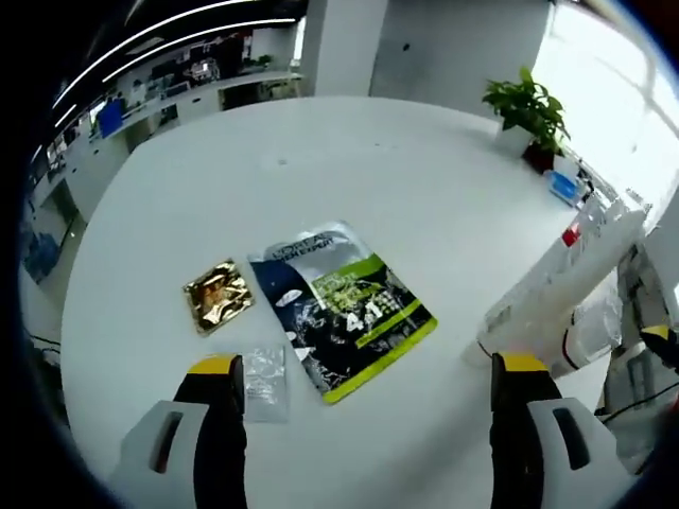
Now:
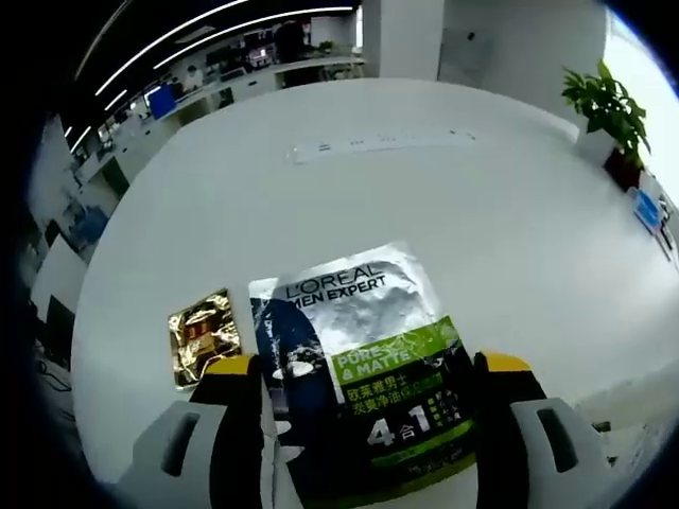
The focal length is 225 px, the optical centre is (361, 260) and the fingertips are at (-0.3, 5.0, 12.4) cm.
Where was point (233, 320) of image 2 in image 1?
[240, 276]
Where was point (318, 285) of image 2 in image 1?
[293, 248]
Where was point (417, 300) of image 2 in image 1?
[355, 248]
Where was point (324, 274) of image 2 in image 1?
[294, 242]
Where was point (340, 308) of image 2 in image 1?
[309, 258]
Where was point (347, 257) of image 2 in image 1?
[307, 230]
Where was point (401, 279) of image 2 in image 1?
[343, 238]
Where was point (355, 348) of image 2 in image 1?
[324, 275]
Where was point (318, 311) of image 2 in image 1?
[297, 261]
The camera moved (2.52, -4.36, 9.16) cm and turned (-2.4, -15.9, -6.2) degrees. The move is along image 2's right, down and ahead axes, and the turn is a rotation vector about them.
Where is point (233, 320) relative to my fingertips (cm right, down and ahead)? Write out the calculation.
In image 1: (240, 276)
Lens distortion: large, but it mostly cancels out here
Corrected for the turn = (240, 276) rotated by (2.4, 15.9, 6.2) degrees = (311, 257)
Shift in x = 311 - 233 = 78 px
Pixels from centre = 311 - 361 = -50 px
Depth = (focal length * move right - pixels from centre * move ahead) / shift = (225 * 2.52 - (-50) * 9.16) / 78 = (567 - (-458)) / 78 = 1025 / 78 = 13.1 cm
Right of the camera: about -8.7 cm
Down from the camera: about 4.1 cm
From the fingertips = (right, down, depth) - fingertips = (-8.7, 4.1, 13.1) - (-0.3, 5.0, 12.4) = (-8.4, -0.9, 0.7) cm
Is that point where the fingertips would close? no
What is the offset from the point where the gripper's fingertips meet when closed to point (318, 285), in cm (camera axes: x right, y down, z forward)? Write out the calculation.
In image 1: (293, 248)
Lens distortion: small
Corrected for the turn = (293, 248) rotated by (2.4, 15.9, 6.2) degrees = (359, 235)
Shift in y = 235 - 285 = -50 px
Pixels from centre = 235 - 260 = -25 px
Depth = (focal length * move down - pixels from centre * move ahead) / shift = (225 * (-4.36) - (-25) * 9.16) / (-50) = (-981 - (-229)) / (-50) = -752 / (-50) = 15.0 cm
Right of the camera = (x - centre x) * depth / focal length = (318 - 361) * 15.0 / 225 = -2.9 cm
Down from the camera = (y - centre y) * depth / focal length = (285 - 260) * 15.0 / 225 = 1.7 cm
From the fingertips = (right, down, depth) - fingertips = (-2.9, 1.7, 15.0) - (-0.3, 5.0, 12.4) = (-2.6, -3.3, 2.6) cm
Is that point where the fingertips would close? no
